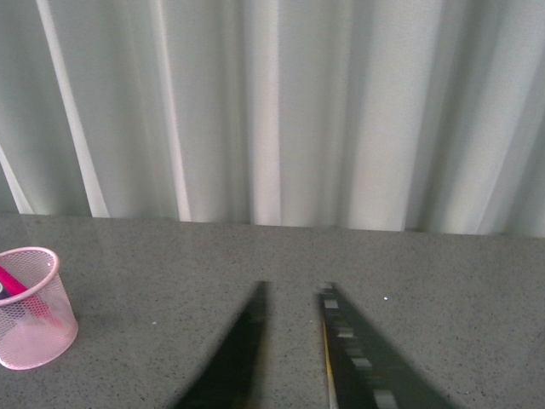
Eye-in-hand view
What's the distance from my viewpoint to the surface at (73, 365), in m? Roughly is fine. around 0.38 m
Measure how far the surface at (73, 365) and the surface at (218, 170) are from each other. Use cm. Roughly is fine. around 37 cm
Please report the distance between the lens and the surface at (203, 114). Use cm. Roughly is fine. around 57 cm
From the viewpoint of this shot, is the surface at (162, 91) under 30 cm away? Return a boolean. false
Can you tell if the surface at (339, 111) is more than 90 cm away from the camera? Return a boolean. false
